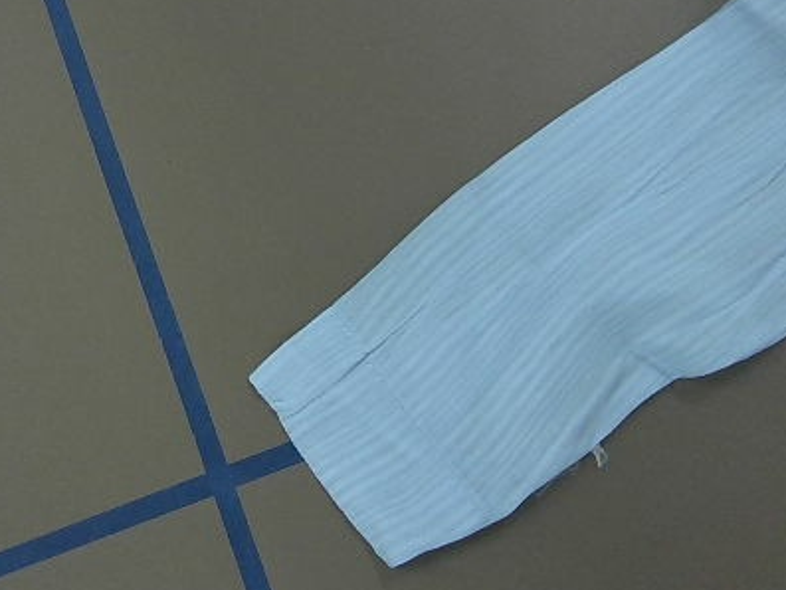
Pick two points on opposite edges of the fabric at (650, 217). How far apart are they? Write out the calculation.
Real size ≈ 12.8 cm
Edge pixels: (567, 113), (757, 349)
Apparent size = √((757 − 567)² + (349 − 113)²) = 303 px
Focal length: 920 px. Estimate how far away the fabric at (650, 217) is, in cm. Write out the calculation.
Depth = focal length × real size ÷ apparent size = 920 × 12.8 ÷ 303 = 38.9 cm
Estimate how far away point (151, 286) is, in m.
0.415
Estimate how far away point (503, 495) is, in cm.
38.1
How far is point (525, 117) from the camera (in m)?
0.418
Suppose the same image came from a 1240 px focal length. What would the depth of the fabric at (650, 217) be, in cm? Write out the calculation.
Depth = focal length × real size ÷ apparent size = 1240 × 12.8 ÷ 303 = 52.4 cm
